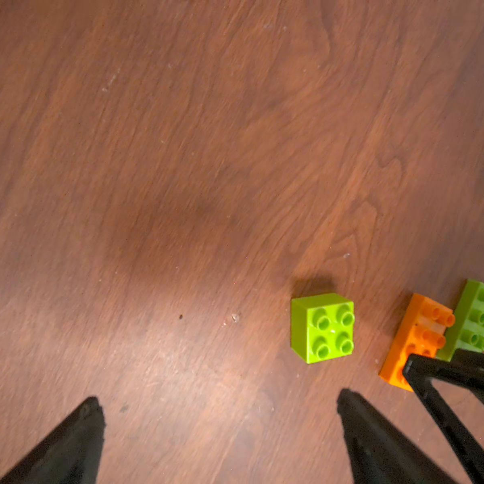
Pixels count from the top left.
Say how far the tool tip is from the orange lego block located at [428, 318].
178 mm
